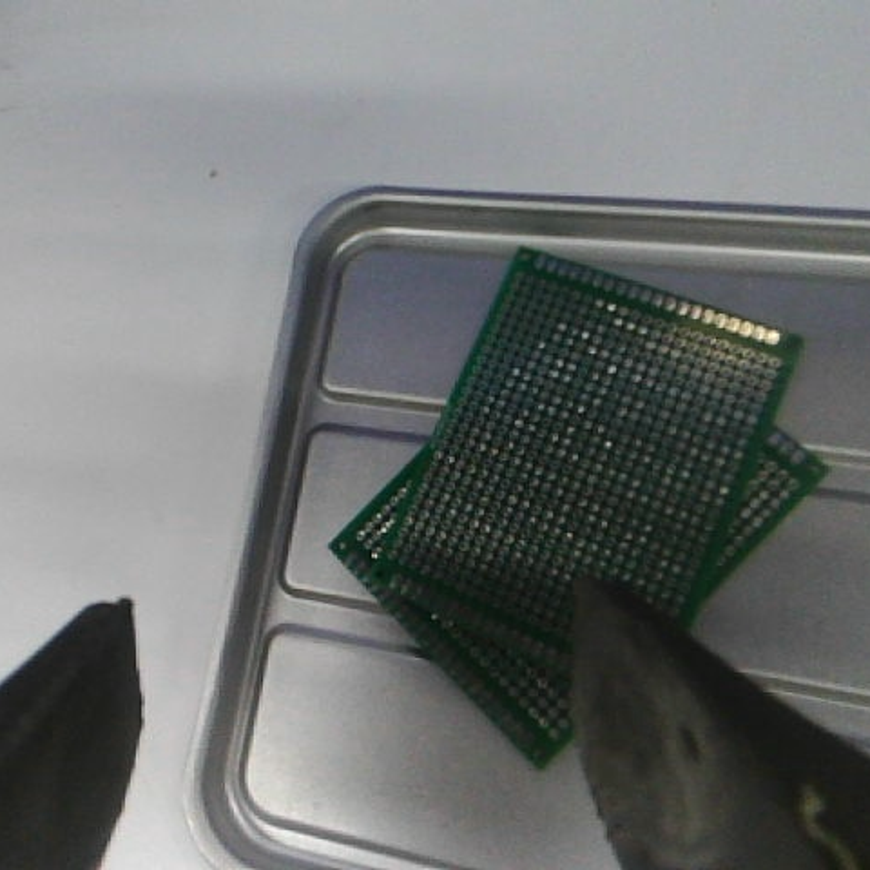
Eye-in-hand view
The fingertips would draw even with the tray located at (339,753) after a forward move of 4.8 cm.
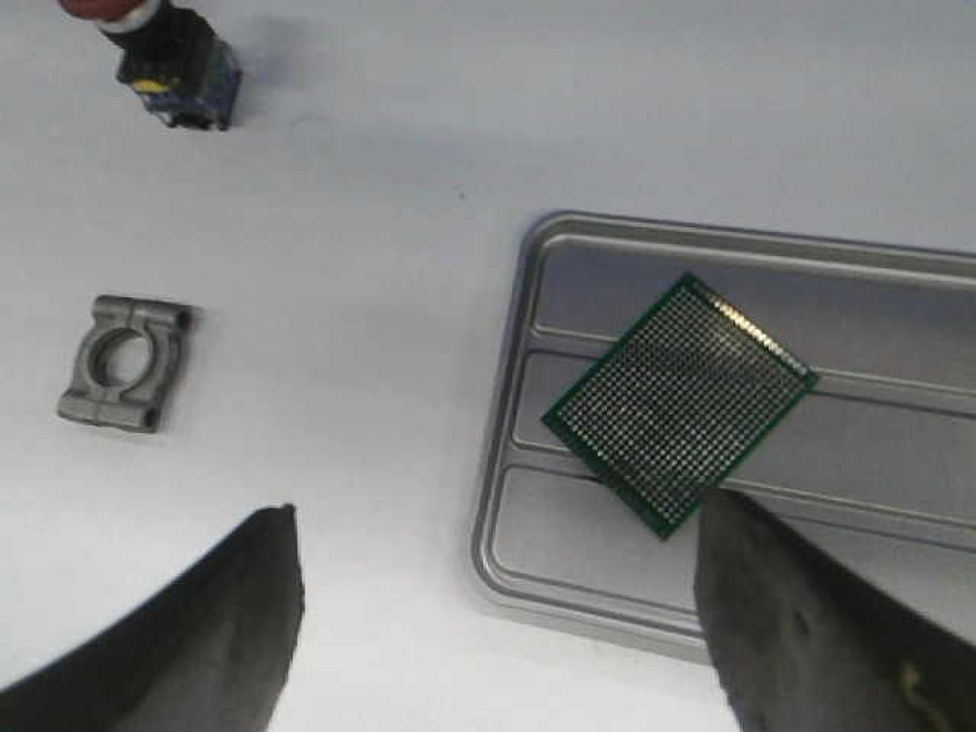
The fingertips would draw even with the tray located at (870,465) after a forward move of 12.9 cm.
